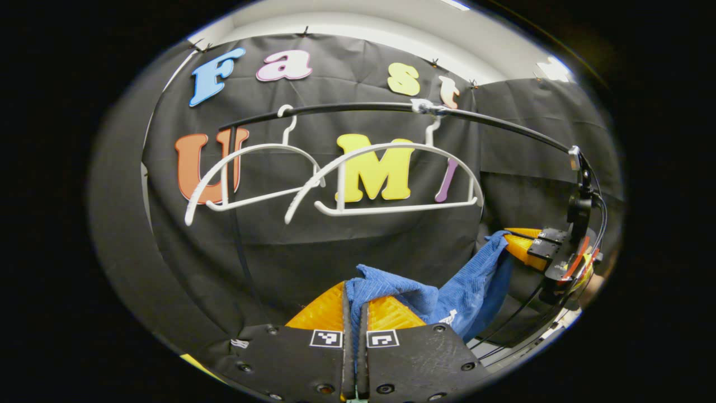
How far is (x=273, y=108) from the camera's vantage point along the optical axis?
1.573ft

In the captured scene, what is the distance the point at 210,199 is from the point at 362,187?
57.3 cm

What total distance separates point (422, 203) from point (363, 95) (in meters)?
0.603

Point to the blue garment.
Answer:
(458, 291)

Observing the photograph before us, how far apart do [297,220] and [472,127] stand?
0.981 meters

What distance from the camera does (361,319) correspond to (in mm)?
80

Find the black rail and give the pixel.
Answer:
(347, 107)

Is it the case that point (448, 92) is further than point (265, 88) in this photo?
Yes

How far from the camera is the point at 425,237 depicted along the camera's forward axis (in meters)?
0.813

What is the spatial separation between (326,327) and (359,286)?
4.6 centimetres

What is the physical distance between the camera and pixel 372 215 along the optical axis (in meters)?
0.711

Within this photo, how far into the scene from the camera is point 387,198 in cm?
73.8

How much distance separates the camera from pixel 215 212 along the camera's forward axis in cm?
47.5

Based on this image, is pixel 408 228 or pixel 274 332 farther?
pixel 408 228

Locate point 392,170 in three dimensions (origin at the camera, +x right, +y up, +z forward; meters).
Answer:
(0.141, 0.164, 0.709)

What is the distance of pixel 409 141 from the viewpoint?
0.709 meters

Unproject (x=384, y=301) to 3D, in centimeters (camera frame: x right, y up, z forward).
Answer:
(1.7, -7.2, 10.3)

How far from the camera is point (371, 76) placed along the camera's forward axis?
0.563 metres
